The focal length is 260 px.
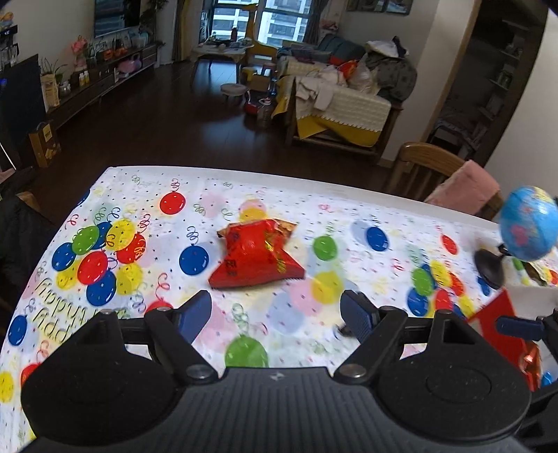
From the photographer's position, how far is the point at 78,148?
1.558 meters

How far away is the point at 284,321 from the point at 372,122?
5.872 ft

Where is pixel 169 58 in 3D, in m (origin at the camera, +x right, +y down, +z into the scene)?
(-1.751, -2.847, 3.309)

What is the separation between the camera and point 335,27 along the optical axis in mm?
3172

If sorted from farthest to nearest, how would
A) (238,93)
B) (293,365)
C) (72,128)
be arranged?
1. (238,93)
2. (72,128)
3. (293,365)

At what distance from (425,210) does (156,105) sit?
8.548 feet

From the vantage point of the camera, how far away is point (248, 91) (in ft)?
8.090

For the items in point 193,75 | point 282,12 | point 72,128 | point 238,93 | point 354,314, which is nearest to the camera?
point 354,314

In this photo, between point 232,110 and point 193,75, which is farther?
point 193,75

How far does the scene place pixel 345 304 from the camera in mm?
135

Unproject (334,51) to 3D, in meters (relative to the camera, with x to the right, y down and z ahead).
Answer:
(0.723, -2.229, 2.601)

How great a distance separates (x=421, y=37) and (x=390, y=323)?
2.159 meters

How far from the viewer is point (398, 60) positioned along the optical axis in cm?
144.9

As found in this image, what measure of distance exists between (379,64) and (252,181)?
1804 millimetres

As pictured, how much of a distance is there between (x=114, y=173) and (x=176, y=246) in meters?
0.215

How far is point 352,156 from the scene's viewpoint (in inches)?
78.95

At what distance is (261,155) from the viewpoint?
182.3cm

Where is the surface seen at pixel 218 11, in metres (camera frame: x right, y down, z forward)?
(-0.983, -3.779, 3.178)

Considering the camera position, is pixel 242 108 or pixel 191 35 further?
pixel 191 35

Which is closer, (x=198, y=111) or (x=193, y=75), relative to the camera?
(x=198, y=111)

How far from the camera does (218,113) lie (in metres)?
2.222

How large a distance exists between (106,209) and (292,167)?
153.9 centimetres

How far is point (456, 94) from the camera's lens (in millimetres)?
2977
